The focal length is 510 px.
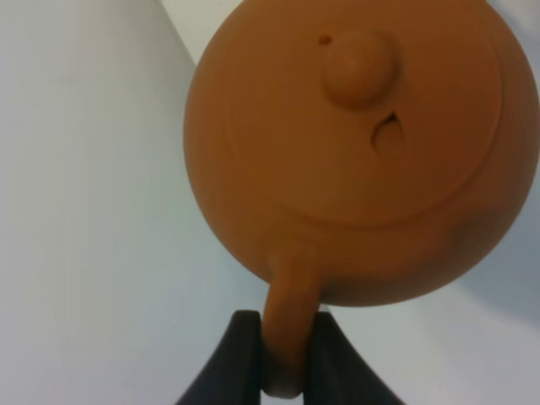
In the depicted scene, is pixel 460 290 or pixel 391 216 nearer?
pixel 391 216

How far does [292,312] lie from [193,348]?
11.60 inches

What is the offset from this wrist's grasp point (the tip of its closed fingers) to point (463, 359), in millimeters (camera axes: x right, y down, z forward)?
(98, 53, 154)

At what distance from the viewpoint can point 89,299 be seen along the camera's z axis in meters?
0.356

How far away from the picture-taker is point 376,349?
343mm

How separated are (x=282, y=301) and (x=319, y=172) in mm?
26

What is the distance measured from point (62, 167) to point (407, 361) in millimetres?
272

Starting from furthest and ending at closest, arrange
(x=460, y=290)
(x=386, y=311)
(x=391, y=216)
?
(x=386, y=311) → (x=460, y=290) → (x=391, y=216)

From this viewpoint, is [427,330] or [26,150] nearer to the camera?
[427,330]

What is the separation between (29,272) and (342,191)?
30.7cm

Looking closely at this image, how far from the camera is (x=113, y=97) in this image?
0.402 meters

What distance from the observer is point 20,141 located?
366mm

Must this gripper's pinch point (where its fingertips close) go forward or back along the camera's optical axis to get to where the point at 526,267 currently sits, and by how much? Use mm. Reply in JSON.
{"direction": "forward", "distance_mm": 99}

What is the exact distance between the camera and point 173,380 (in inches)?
14.31

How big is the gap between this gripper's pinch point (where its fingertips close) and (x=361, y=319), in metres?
0.231

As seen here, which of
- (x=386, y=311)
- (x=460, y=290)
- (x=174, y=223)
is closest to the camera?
(x=460, y=290)

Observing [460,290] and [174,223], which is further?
[174,223]

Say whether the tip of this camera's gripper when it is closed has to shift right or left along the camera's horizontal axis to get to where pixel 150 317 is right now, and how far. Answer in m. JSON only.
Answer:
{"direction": "left", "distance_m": 0.092}

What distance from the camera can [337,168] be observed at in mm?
101

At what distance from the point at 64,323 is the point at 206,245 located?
111 millimetres

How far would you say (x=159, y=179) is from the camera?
396mm

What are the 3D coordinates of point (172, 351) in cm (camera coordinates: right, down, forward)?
(-7.3, 10.4, 36.8)

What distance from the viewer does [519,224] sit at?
0.704 ft

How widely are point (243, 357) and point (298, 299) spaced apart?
0.048 ft

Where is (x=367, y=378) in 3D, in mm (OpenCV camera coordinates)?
(16, 30, 90)

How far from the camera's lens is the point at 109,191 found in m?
0.379

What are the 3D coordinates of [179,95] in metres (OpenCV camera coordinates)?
(-0.078, -0.091, 0.422)
